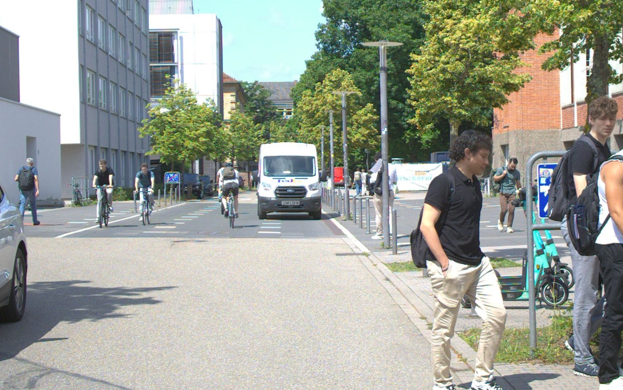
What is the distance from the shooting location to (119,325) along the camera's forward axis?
12538 millimetres

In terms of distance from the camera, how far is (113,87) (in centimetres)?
7758

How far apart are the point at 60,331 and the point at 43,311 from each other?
1780mm

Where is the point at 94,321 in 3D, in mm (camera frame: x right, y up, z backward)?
(-2185, -1257, -12759)

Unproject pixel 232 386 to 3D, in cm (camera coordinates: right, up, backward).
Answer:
(-56, -135, -903)

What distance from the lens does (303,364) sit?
10100 millimetres

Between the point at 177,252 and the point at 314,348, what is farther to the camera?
the point at 177,252

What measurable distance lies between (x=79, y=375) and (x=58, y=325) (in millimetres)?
3048

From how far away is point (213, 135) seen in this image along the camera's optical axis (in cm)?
7694

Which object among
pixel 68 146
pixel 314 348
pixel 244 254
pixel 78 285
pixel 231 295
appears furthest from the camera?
pixel 68 146

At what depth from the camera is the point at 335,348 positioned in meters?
11.1

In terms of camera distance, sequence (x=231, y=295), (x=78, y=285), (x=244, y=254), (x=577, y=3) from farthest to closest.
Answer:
(x=244, y=254) → (x=78, y=285) → (x=231, y=295) → (x=577, y=3)

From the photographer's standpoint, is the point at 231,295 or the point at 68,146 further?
the point at 68,146

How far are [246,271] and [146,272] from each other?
4.92ft

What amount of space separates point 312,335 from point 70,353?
7.64 ft

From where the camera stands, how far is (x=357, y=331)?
1218cm

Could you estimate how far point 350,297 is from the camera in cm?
1518

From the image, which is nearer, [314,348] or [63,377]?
[63,377]

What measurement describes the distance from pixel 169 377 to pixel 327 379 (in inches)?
45.6

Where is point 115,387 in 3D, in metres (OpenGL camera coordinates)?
(-1.38, -1.35, -8.96)

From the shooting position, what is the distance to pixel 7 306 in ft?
37.3

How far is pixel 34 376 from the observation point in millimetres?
9501

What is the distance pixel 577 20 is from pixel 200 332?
15.3ft
